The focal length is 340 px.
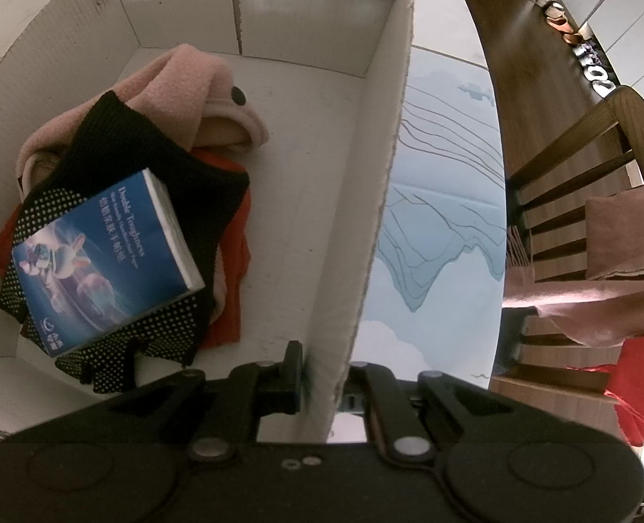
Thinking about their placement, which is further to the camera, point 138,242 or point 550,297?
point 550,297

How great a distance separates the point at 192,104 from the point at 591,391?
52.7cm

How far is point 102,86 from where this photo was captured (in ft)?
0.647

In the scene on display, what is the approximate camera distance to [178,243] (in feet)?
0.386

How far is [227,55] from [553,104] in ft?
5.405

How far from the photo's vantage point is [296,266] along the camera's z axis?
0.640ft

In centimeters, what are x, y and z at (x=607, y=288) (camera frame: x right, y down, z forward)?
(37.2, 3.1, 32.7)

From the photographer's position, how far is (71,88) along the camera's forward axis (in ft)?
0.538

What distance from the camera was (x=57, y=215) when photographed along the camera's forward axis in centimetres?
11.6

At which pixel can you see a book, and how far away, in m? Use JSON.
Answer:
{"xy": [105, 267], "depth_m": 0.108}

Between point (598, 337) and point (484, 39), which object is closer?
point (598, 337)

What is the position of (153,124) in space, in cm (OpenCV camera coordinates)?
(-6.8, -5.6, 11.8)

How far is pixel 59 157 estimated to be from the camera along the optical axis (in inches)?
4.94

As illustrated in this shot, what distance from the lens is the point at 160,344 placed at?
0.154 m

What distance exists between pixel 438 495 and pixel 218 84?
166 mm

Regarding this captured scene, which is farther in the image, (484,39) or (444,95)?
(484,39)

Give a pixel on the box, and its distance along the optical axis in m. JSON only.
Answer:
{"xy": [380, 176], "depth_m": 0.099}

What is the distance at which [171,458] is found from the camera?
4.8cm

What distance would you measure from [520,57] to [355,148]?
5.723ft
